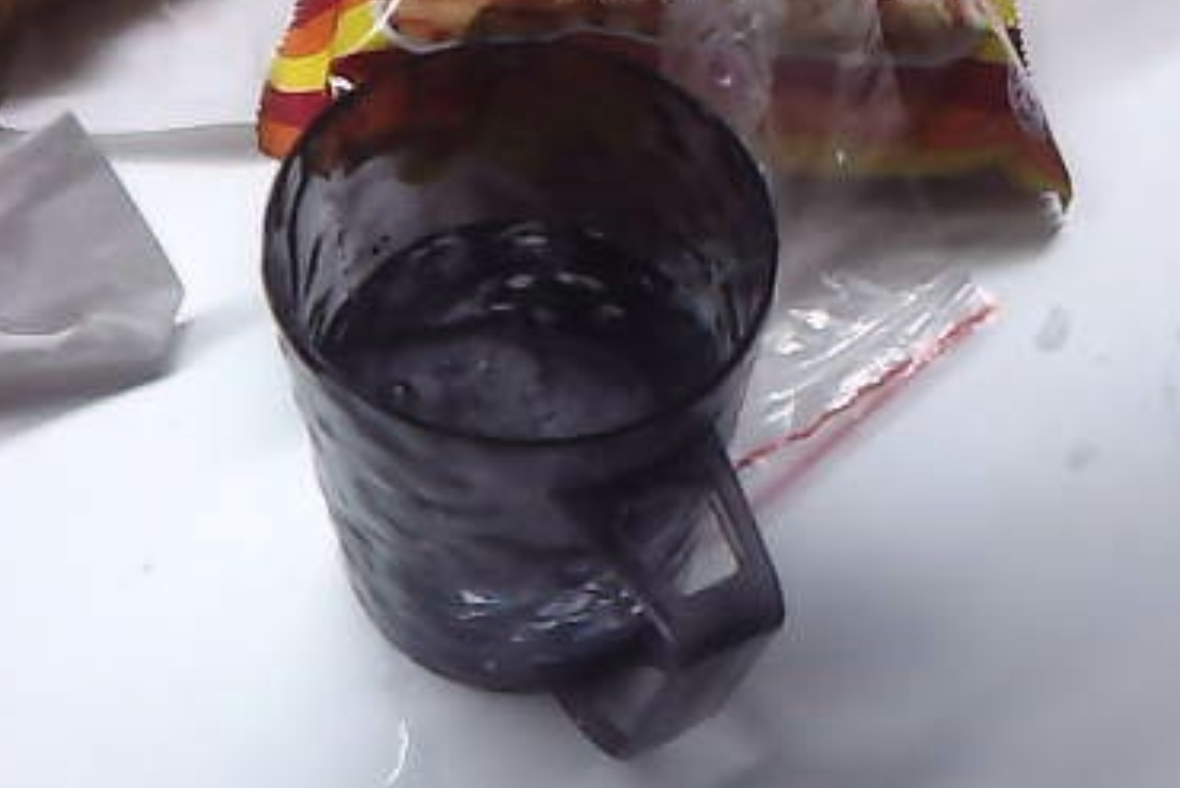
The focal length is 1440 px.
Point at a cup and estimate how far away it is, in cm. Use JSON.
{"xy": [518, 263], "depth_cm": 26.8}
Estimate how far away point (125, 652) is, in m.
0.275
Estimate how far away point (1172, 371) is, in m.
0.329
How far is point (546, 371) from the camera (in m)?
0.275
